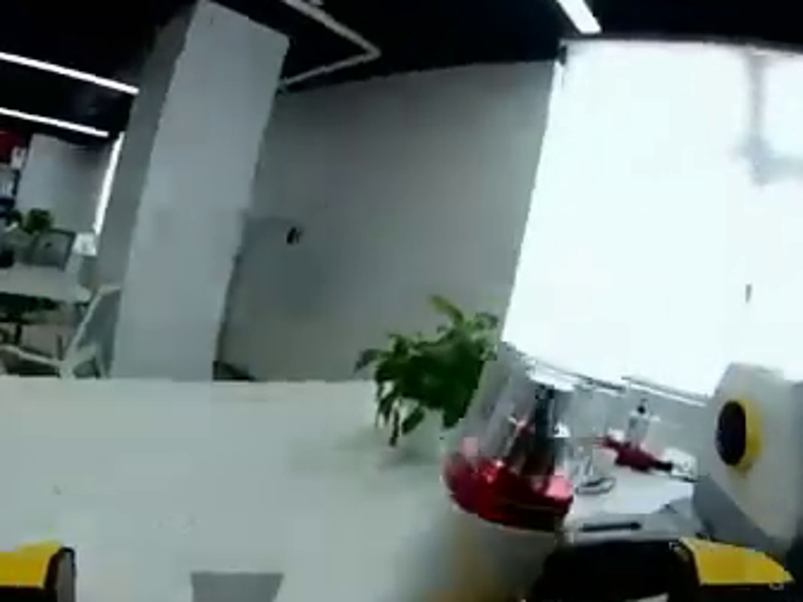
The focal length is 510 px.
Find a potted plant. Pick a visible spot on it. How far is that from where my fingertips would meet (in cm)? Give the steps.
Where the fingertips would meet: pixel (362, 517), depth ~ 12.4 cm
Potted plant: pixel (424, 371), depth ~ 106.4 cm
Ahead = object depth - fingertip depth = 106.4 - 12.4 = 94.0 cm
Right of the fingertips ~ 11.2 cm
Down from the fingertips ~ 5.3 cm
Total distance = sqrt(ahead**2 + right**2 + down**2) = sqrt(94.0**2 + 11.2**2 + 5.3**2) = 94.8 cm
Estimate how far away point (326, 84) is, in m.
3.799
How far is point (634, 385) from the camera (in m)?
2.200
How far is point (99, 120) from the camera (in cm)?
494.3
